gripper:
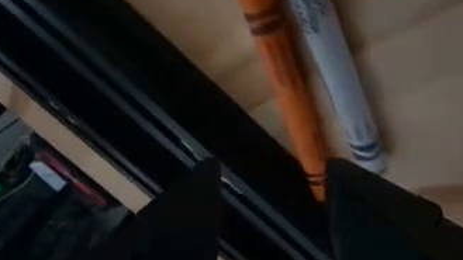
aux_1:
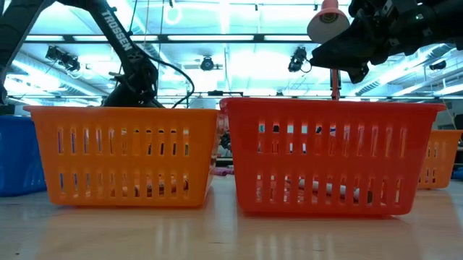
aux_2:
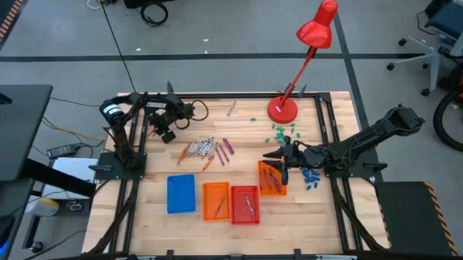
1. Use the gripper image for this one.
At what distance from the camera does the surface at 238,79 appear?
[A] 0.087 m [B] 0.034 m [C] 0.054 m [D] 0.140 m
D
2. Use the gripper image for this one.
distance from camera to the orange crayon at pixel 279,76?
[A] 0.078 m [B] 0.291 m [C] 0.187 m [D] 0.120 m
D
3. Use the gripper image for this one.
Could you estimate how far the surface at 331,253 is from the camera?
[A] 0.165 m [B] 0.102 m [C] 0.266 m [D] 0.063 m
A
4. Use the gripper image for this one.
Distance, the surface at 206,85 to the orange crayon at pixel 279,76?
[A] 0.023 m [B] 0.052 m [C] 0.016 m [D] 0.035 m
D
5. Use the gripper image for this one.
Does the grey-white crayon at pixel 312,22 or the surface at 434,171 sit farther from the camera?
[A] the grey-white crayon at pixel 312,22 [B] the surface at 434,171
B
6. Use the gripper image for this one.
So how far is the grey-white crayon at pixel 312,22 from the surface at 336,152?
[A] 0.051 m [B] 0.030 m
A
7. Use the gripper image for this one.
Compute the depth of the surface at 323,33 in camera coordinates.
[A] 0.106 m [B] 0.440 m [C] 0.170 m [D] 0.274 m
A
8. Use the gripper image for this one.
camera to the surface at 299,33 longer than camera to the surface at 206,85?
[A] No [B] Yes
A
